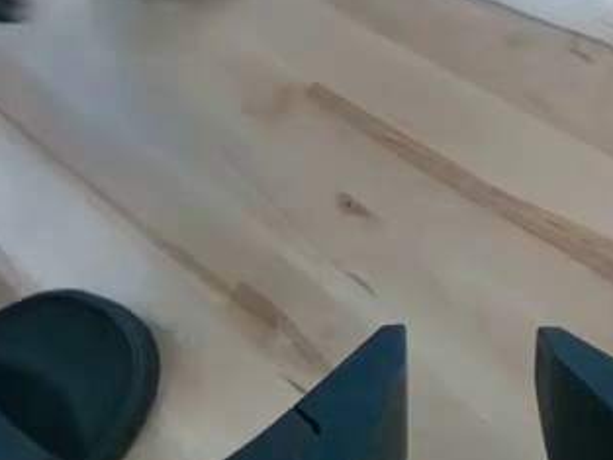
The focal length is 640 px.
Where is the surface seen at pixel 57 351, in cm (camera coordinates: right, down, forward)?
(-11.1, 5.6, 31.5)

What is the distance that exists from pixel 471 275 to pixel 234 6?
0.233 meters

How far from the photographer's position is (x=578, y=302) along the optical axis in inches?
10.41

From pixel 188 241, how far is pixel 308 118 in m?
0.091

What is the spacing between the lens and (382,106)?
34.3 centimetres

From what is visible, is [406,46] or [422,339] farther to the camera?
[406,46]

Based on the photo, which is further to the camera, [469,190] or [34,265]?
[34,265]

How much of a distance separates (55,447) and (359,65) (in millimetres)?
237

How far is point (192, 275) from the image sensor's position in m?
0.337

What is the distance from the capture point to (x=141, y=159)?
380 mm

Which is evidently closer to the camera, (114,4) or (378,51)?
(378,51)

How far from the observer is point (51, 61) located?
0.439 metres

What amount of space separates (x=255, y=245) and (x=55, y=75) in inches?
7.58

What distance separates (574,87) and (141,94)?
24.9 cm

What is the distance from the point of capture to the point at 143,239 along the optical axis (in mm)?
356

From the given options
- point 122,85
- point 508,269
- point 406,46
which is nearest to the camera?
point 508,269

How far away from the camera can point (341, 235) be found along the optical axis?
31.8 centimetres

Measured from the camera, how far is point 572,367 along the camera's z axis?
0.082 meters

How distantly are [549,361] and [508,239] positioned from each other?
0.673ft

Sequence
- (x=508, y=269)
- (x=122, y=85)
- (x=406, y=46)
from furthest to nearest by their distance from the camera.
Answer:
(x=122, y=85), (x=406, y=46), (x=508, y=269)

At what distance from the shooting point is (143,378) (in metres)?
0.303

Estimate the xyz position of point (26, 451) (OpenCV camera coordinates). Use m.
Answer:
(-0.106, 0.086, 0.268)

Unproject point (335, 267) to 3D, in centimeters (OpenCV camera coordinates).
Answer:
(1.5, 1.8, 31.2)
